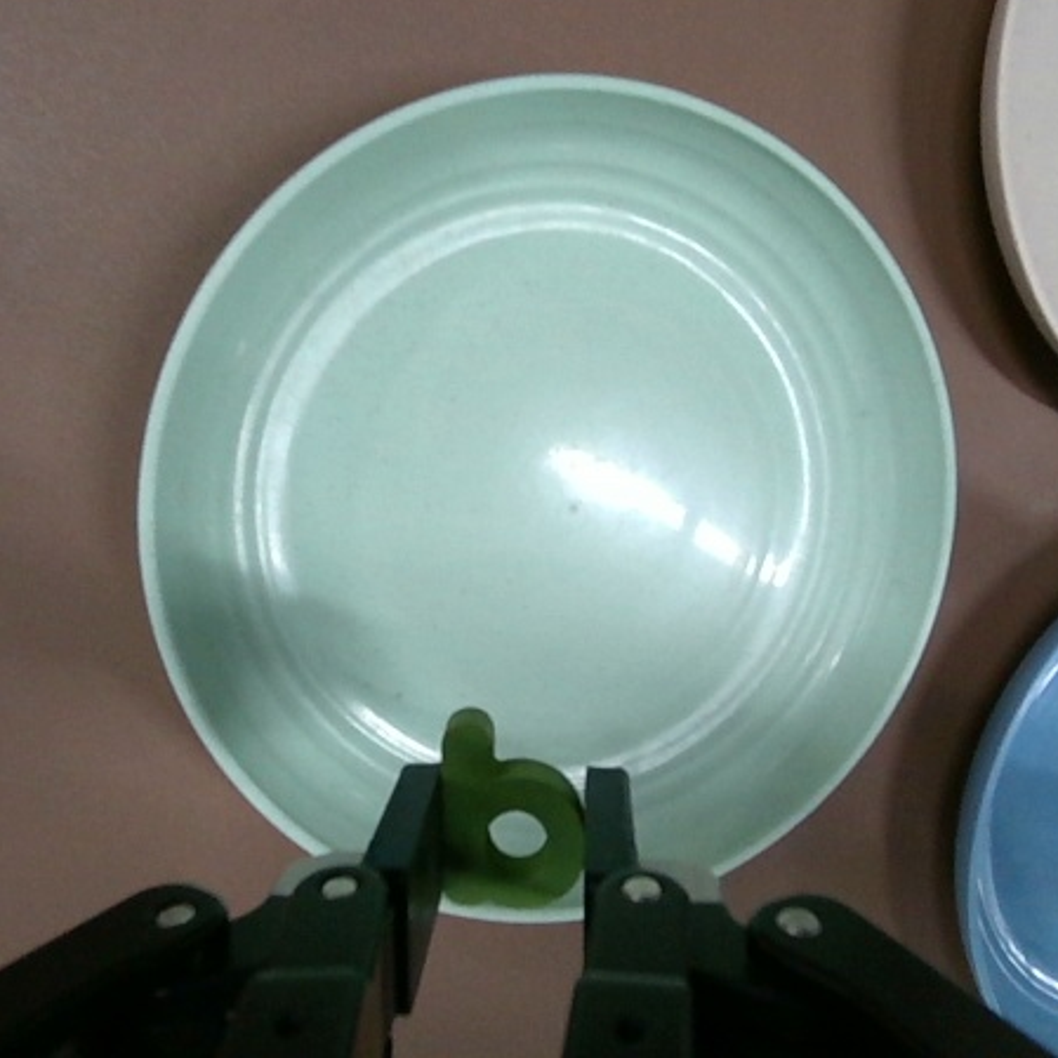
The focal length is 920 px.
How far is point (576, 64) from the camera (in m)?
0.226
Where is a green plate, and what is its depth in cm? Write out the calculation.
Location: (550, 415)
Edges: (144, 450), (956, 488)
Apparent size = √((956 - 144)² + (488 - 450)²) = 813 px
True size ≈ 19.5 cm
Distance from the camera = focal length · true size / apparent size = 920 · 19.5 / 813 = 22.1 cm
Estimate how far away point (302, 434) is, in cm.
21.1
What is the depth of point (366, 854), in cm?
13.1
